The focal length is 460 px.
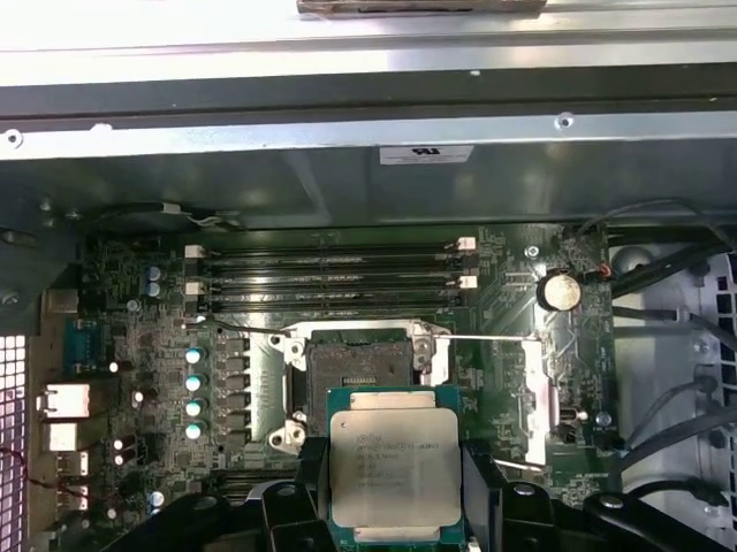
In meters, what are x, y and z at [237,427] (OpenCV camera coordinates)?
(-0.070, 0.080, 0.250)

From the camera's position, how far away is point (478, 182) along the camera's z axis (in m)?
0.183

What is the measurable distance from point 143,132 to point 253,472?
0.651 ft

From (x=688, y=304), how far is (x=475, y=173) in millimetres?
188

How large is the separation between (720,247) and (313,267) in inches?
8.94

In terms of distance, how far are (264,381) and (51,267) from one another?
11.8 centimetres

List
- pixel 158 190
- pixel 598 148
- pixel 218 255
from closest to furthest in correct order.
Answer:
1. pixel 598 148
2. pixel 158 190
3. pixel 218 255

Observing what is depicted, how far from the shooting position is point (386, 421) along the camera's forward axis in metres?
0.152

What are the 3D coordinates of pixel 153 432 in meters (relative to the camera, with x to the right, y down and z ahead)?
(-0.119, 0.085, 0.255)

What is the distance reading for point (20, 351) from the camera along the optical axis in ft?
0.718

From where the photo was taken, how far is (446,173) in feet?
0.565

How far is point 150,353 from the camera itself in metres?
0.258

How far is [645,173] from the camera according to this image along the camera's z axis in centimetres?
16.7

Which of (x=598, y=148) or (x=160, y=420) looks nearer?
(x=598, y=148)

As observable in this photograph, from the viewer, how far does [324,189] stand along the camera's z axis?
186 mm

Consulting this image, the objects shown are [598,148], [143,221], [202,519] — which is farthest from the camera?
[143,221]

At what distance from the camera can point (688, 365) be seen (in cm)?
26.5

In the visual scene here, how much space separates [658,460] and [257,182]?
26.7cm

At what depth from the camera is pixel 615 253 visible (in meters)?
0.273

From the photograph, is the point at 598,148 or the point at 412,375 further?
the point at 412,375

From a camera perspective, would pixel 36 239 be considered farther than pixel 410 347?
No

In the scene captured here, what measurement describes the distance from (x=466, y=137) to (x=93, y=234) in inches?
9.23

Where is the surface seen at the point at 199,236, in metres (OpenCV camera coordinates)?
(-0.095, -0.026, 0.260)
